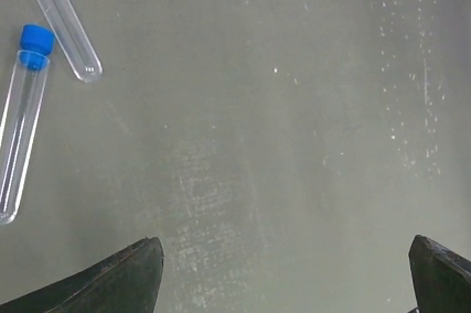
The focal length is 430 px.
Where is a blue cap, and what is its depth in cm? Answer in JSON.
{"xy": [36, 39], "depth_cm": 18.8}
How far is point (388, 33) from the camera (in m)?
0.33
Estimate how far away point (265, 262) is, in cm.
26.1
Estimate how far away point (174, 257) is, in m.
0.23
